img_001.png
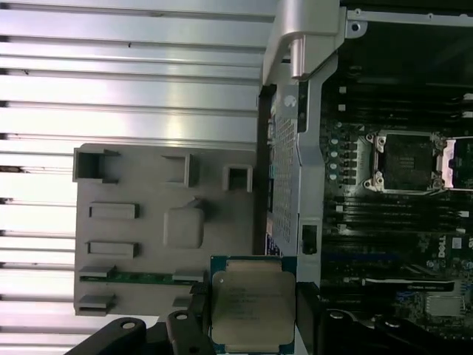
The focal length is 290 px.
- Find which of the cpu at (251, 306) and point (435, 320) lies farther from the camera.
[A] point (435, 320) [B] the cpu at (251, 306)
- [A] point (435, 320)
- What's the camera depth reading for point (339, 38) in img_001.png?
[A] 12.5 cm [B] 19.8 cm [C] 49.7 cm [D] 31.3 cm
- [B] 19.8 cm
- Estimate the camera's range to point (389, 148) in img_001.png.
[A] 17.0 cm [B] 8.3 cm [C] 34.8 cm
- [C] 34.8 cm
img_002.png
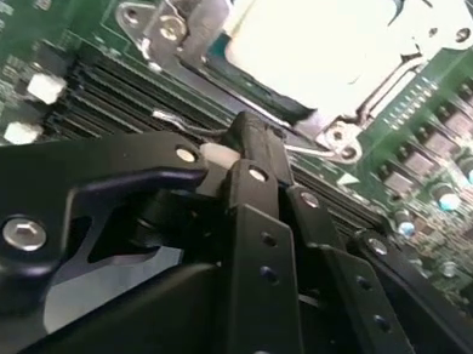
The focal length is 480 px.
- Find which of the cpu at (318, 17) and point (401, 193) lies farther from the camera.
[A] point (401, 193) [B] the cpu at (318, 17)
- [A] point (401, 193)
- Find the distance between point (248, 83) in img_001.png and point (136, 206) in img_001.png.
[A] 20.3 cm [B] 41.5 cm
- [A] 20.3 cm
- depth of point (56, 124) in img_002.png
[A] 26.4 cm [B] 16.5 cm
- [B] 16.5 cm
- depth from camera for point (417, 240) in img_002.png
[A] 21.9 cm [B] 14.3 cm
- [A] 21.9 cm
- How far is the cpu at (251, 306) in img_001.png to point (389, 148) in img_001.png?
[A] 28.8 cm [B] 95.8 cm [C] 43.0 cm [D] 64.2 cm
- [A] 28.8 cm
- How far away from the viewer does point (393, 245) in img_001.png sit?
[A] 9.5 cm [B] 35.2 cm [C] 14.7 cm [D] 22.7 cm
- [B] 35.2 cm
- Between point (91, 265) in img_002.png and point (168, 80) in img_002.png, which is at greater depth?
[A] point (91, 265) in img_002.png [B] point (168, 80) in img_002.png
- [B] point (168, 80) in img_002.png
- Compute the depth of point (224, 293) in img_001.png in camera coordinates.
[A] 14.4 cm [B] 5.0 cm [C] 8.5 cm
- [A] 14.4 cm
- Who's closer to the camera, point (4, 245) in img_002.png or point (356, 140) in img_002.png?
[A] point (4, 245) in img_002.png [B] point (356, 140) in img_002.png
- [A] point (4, 245) in img_002.png
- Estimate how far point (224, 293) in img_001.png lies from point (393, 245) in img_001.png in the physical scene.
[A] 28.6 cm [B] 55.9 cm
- [A] 28.6 cm
